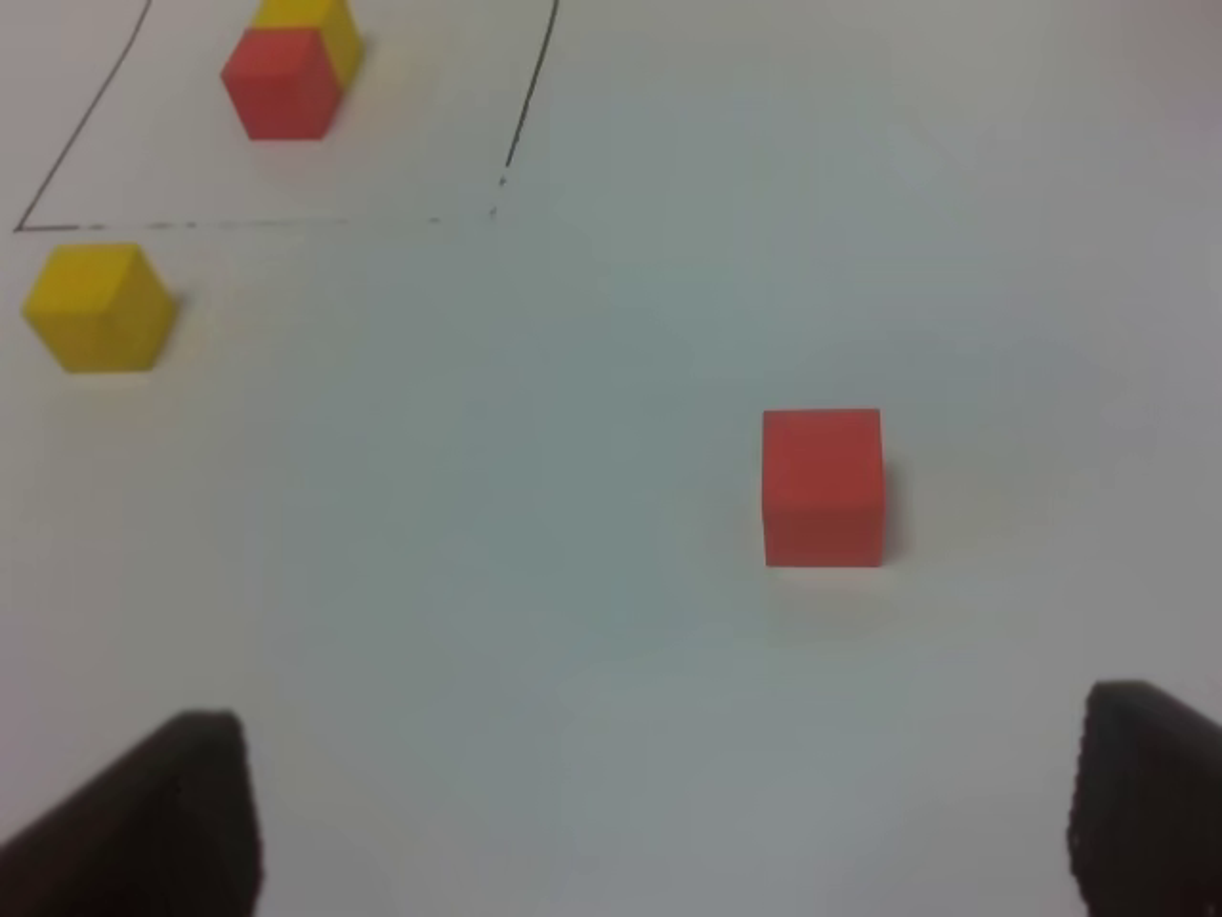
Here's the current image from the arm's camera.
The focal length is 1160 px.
the loose red cube at [825, 490], width
(Unit: centimeters) Leave out the unit.
4.1

which is nearer, the template or the loose red cube at [825, 490]
loose red cube

From where this photo was taken, how far away is the loose yellow cube at [102, 304], in centimeters? Leave out the unit.
48.7

